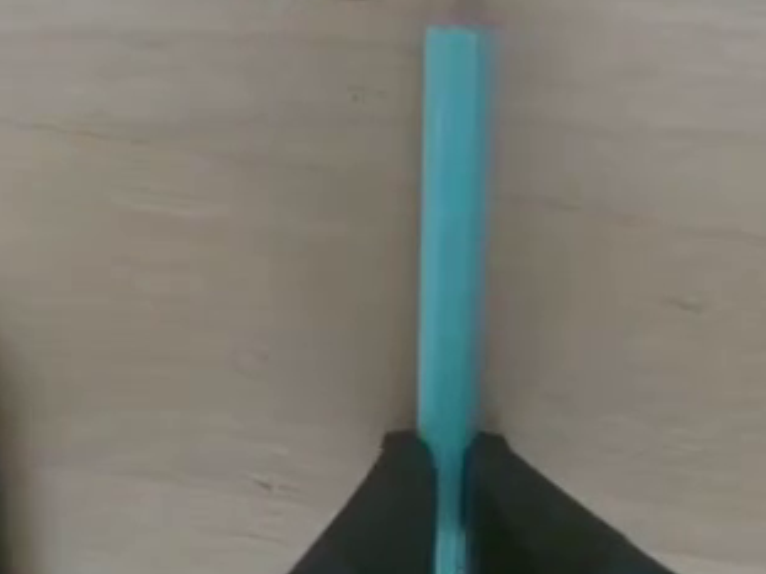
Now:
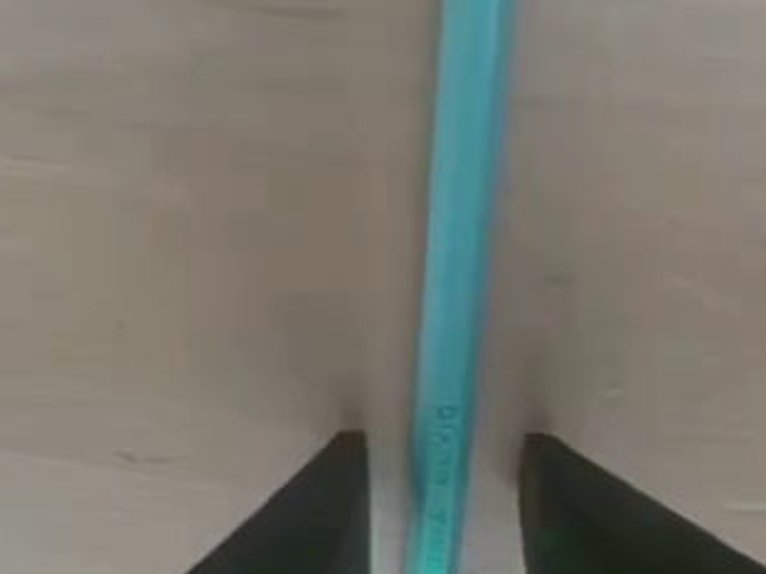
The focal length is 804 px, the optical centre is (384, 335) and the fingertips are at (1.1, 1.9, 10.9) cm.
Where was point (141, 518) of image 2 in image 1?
[264, 541]
